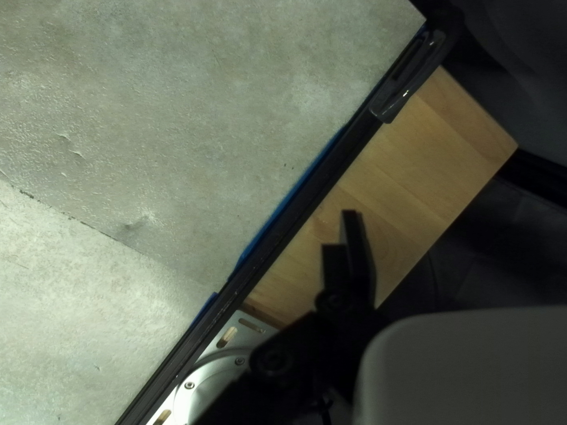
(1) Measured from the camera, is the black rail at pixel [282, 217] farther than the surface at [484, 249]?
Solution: No
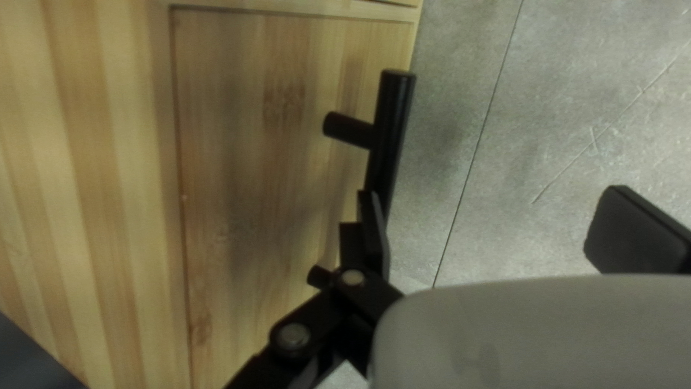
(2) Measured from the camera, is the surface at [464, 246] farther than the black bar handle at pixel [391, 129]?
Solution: Yes
